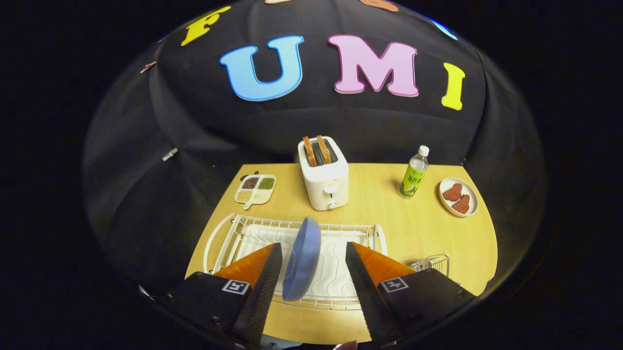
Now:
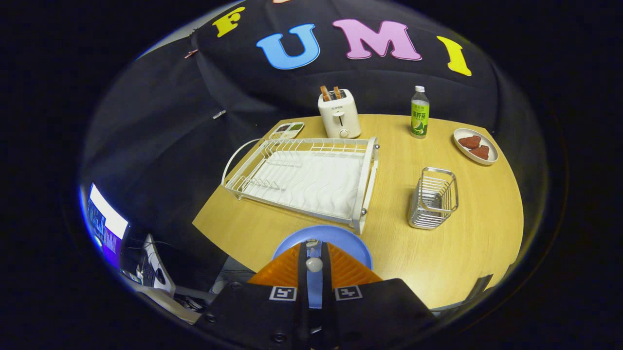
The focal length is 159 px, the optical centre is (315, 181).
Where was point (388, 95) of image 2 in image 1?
[371, 139]
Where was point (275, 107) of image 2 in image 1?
[235, 145]
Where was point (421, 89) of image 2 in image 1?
[426, 152]
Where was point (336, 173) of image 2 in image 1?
[334, 259]
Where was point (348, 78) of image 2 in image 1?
[329, 117]
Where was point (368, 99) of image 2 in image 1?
[348, 144]
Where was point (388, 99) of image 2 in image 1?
[370, 143]
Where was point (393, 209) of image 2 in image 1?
hidden
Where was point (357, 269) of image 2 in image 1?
on the gripper
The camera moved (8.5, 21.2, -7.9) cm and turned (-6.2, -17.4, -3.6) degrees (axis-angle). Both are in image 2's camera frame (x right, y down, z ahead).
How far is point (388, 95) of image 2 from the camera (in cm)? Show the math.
Same point in image 1: (371, 139)
Lens distortion: too large to triangulate
Depth ≈ 57.6 cm
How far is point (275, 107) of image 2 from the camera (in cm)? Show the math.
Same point in image 1: (235, 145)
Lens distortion: too large to triangulate
Depth ≈ 80.7 cm
